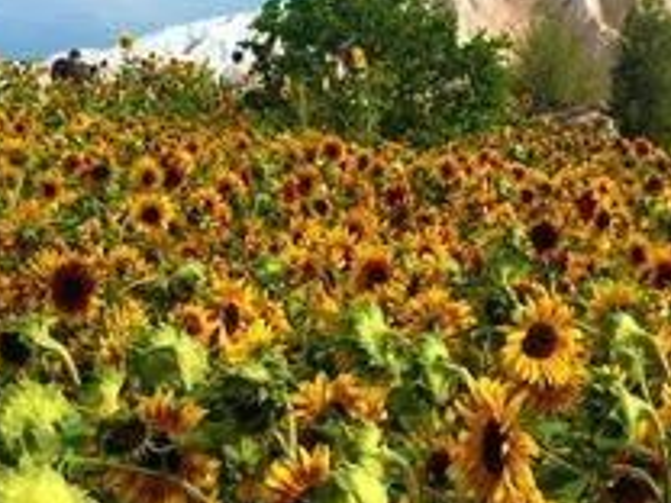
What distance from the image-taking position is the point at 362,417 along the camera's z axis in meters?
2.84

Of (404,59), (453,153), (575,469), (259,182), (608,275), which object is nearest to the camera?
(575,469)

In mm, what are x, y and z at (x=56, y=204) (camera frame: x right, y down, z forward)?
(-1118, -192, 7346)

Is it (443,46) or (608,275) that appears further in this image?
(443,46)

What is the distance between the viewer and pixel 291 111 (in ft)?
51.9

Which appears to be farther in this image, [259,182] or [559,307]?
[259,182]

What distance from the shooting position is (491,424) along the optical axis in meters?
2.38

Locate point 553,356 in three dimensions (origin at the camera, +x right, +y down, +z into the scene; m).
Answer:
(0.43, 0.21, 3.51)

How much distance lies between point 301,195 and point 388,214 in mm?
402

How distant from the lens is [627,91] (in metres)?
22.3

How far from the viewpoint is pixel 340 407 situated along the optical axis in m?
2.92

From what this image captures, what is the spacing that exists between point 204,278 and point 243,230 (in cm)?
217

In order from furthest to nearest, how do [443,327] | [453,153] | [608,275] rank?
1. [453,153]
2. [608,275]
3. [443,327]

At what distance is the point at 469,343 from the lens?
13.4 ft

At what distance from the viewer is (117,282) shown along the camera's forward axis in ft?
18.4

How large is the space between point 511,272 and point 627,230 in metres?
2.41

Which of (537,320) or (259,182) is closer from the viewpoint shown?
(537,320)

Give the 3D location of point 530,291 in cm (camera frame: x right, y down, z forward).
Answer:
(52, 11, 469)

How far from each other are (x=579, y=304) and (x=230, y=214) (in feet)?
9.54

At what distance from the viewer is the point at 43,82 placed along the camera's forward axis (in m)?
18.7

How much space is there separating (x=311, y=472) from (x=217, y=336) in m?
1.98

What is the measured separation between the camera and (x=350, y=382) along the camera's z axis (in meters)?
2.98

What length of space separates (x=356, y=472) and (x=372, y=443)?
24 centimetres
